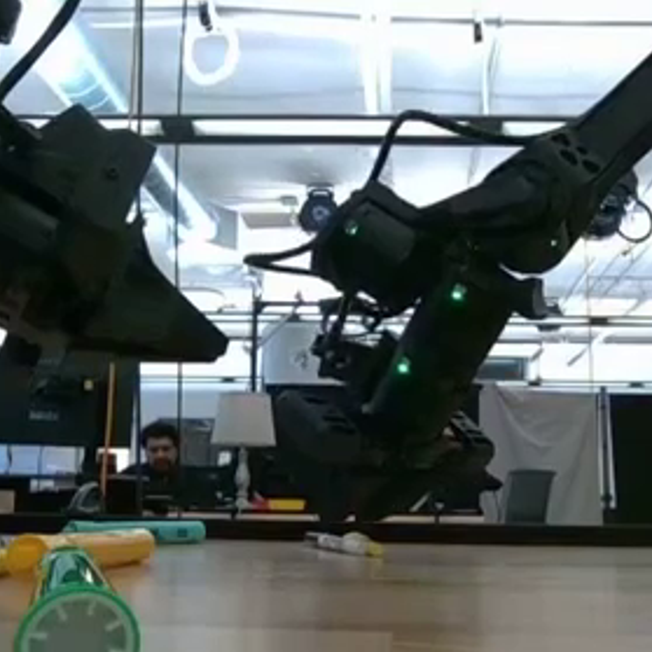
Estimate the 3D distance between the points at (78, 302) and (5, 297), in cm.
4.6
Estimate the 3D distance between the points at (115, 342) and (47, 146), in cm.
9.7
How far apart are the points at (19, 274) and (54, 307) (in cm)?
4.6
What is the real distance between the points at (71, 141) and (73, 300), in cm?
7.6
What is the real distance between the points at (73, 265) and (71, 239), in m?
0.018
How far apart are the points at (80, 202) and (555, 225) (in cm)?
27.8
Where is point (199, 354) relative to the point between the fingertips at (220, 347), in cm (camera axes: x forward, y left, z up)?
-0.3, 1.1, -0.4
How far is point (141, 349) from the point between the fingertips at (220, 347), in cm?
4.1
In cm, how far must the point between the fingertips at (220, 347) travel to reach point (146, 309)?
4.9
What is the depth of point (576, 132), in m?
0.465
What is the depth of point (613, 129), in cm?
46.0
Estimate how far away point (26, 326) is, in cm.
41.7
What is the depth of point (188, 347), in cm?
39.0
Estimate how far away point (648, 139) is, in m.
0.478
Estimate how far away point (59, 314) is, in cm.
38.1
